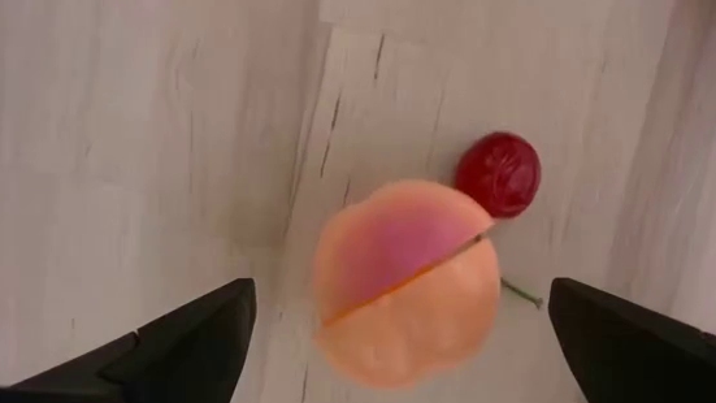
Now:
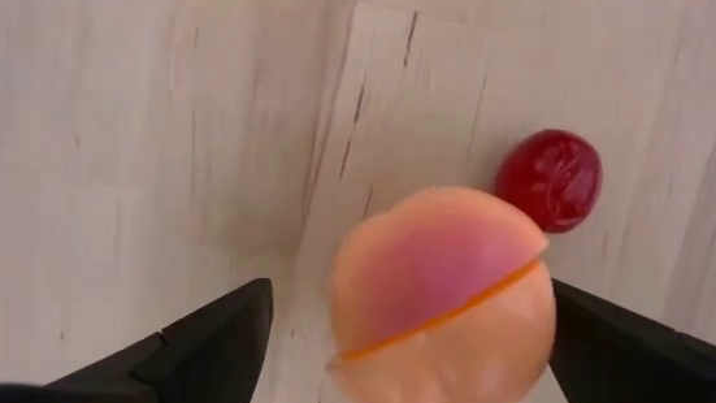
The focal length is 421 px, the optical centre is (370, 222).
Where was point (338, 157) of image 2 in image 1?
[318, 159]
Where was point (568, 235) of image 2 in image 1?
[515, 220]
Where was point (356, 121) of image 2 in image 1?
[333, 128]
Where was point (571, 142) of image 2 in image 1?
[513, 142]
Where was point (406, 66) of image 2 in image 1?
[375, 80]
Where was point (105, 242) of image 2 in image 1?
[113, 237]
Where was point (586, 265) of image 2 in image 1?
[536, 249]
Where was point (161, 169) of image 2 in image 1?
[163, 172]
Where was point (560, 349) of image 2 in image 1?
on the gripper
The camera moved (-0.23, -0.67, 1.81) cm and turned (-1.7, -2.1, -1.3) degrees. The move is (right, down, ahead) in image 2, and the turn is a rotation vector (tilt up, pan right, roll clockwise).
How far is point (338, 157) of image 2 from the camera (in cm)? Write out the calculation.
Match in image 1: (318, 159)
Lens distortion: small
With the camera's turn undone = (318, 159) rotated by (1.7, 2.1, 1.3) degrees = (335, 145)
Disparity in y = 145 - 157 = -12 px
Pixels from centre = 145 - 222 = -77 px
Depth = (focal length × move down - pixels from centre × move ahead) / disparity = (421 × (-0.67) - (-77) × 1.81) / (-12) = (-282.07 - (-139.37)) / (-12) = -142.7 / (-12) = 11.9 cm
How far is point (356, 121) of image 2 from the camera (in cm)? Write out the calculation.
Match in image 1: (333, 128)
Lens distortion: small
With the camera's turn undone = (333, 128) rotated by (1.7, 2.1, 1.3) degrees = (351, 114)
Disparity in y = 114 - 121 = -7 px, too small to triangulate
Depth by eye ≈ 11.8 cm
